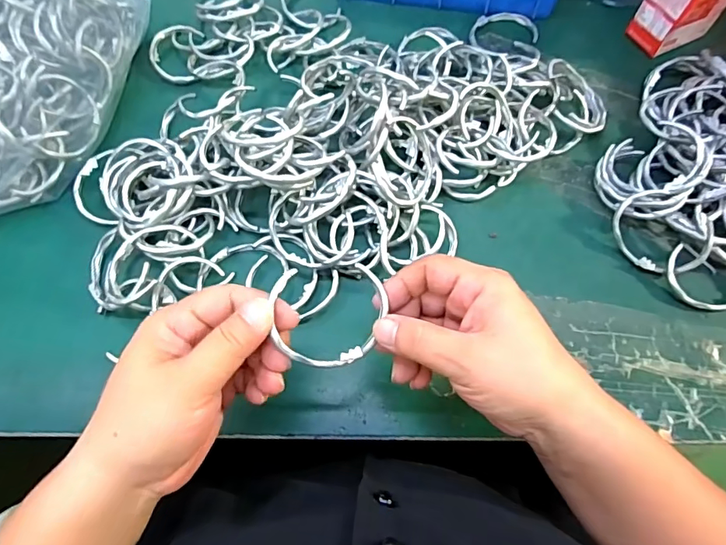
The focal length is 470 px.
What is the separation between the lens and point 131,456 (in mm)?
210

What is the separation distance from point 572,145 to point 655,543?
291 millimetres

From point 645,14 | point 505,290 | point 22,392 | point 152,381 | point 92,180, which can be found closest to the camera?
point 152,381

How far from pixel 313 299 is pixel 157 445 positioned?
0.161 metres

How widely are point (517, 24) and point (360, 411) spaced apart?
389 mm

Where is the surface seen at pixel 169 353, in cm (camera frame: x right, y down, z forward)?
(-9.4, 3.8, 23.0)

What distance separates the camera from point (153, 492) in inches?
9.13

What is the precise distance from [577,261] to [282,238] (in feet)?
0.750

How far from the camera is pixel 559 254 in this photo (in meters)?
0.369

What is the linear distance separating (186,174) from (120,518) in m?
0.225

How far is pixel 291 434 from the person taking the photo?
0.320 m

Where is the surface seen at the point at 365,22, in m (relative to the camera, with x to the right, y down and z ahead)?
(0.002, -0.250, 0.457)

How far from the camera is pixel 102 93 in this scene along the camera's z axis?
0.396m

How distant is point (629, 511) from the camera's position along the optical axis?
0.777 ft

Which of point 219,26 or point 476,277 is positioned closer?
point 476,277

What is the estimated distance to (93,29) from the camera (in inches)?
15.46

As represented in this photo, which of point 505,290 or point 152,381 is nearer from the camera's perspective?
point 152,381

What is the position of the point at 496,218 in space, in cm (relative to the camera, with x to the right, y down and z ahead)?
(10.7, -4.4, 38.1)

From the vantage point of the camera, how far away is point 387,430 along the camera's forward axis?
322 millimetres

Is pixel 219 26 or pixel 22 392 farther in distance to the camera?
pixel 219 26

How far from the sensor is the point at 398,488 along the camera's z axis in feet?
0.833

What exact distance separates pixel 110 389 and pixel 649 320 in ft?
1.158

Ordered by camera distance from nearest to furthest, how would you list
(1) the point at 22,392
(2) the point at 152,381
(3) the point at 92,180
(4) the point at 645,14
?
1. (2) the point at 152,381
2. (1) the point at 22,392
3. (3) the point at 92,180
4. (4) the point at 645,14
